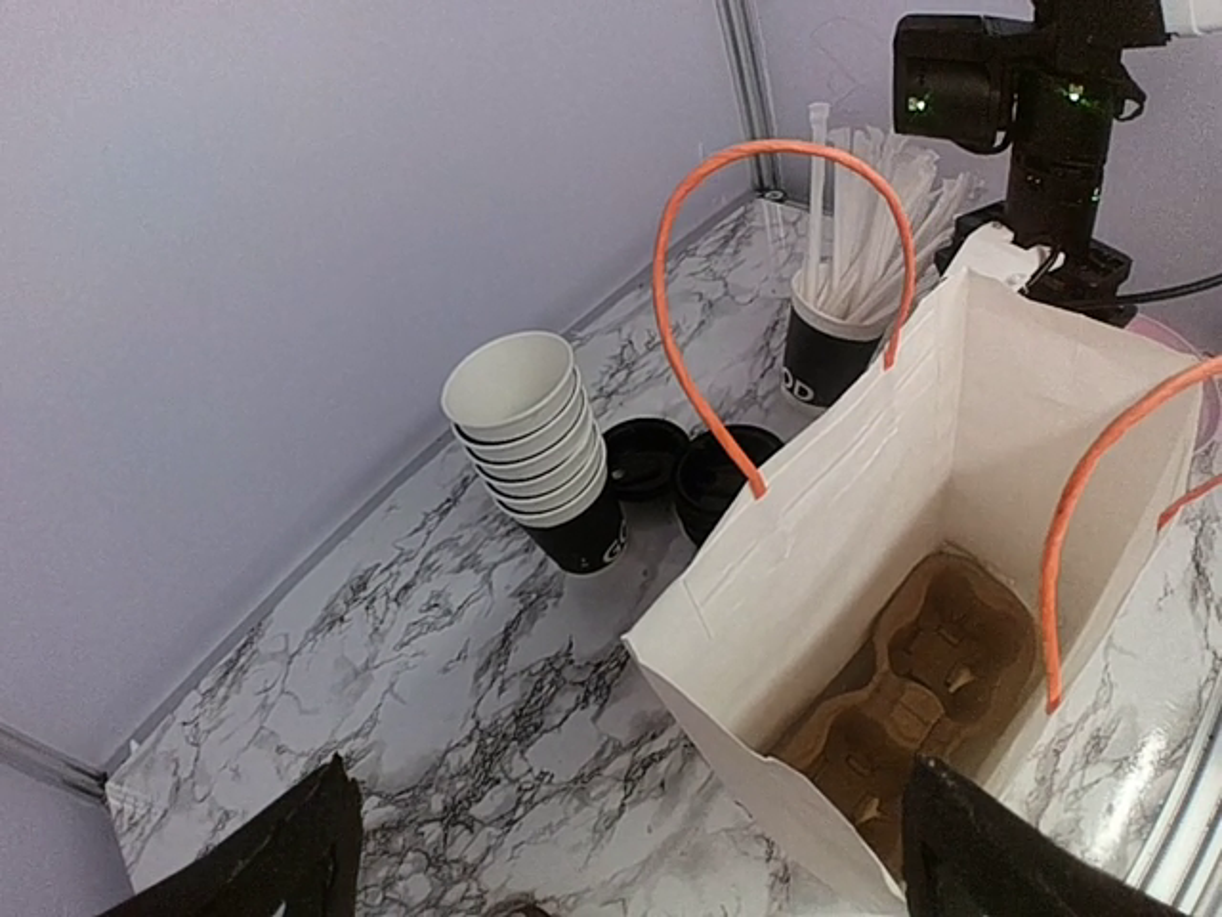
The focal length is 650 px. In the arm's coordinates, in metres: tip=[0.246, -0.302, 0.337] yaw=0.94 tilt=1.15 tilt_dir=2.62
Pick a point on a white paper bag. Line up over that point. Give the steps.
White paper bag: pixel (951, 447)
Spot straight below the gripper: (758, 890)
Offset right in the picture ≈ 0.137 m
Offset up in the picture ≈ 0.192 m
Picture right, in the arm's axes = (cos(yaw), sin(yaw)) = (cos(0.94), sin(0.94)) = (0.590, 0.808)
Picture up, in the arm's axes = (-sin(yaw), cos(yaw)) = (-0.808, 0.590)
Move = offset right * picture right + offset up * picture up = 0.137 * (0.590, 0.808) + 0.192 * (-0.808, 0.590) = (-0.074, 0.224) m
Target = tip + move = (0.246, -0.302) + (-0.074, 0.224) = (0.172, -0.078) m
Distance to move = sqrt((-0.074)^2 + 0.224^2) = 0.236 m
Lined up to begin with (within 0.02 m)? 0.236 >= 0.02, so no
